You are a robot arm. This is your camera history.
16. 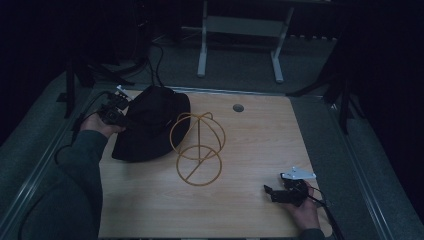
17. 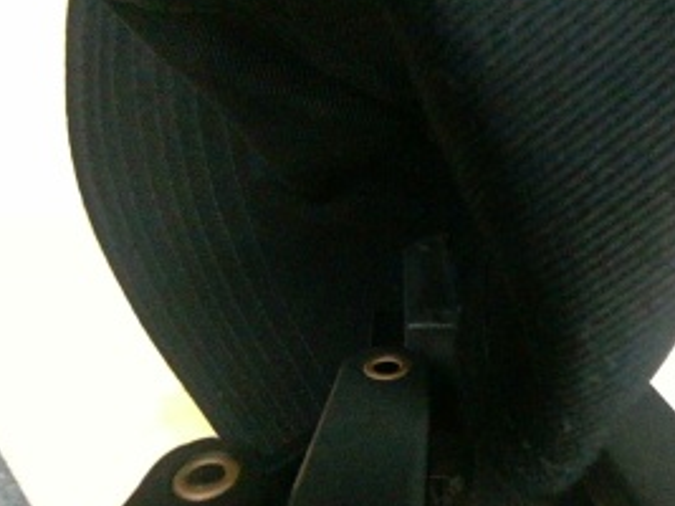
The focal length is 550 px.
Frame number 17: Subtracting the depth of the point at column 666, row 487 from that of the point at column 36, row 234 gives 21.2 cm.
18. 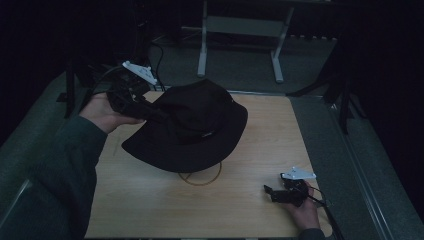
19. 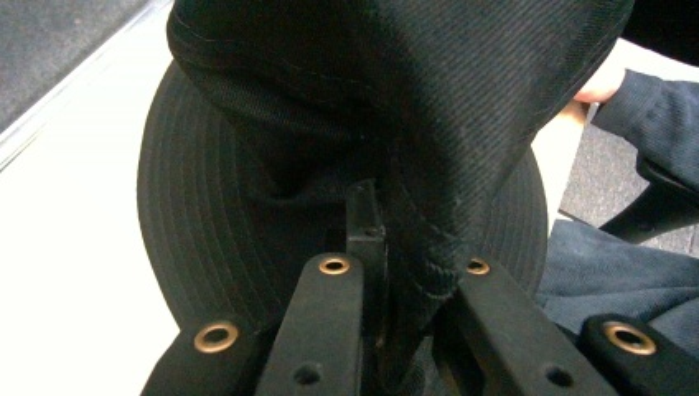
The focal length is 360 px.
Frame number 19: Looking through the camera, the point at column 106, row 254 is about 38.4 cm away.
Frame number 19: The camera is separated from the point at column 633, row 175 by 113.7 cm.
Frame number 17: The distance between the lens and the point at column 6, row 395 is 25.5 cm.
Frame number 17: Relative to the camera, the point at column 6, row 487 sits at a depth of 85.8 cm.
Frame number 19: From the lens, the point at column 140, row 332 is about 36.3 cm away.
